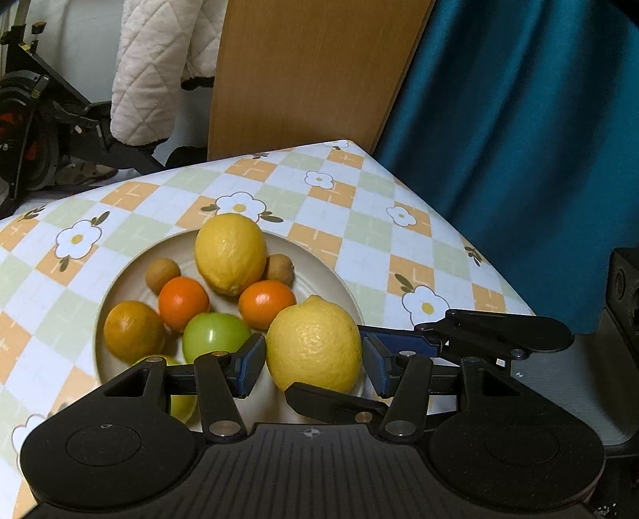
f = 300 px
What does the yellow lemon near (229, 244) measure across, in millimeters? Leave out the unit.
55
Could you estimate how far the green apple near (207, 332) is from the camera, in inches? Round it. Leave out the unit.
6
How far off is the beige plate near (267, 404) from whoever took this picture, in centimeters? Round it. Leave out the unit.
19
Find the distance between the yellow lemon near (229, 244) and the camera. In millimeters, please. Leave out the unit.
203
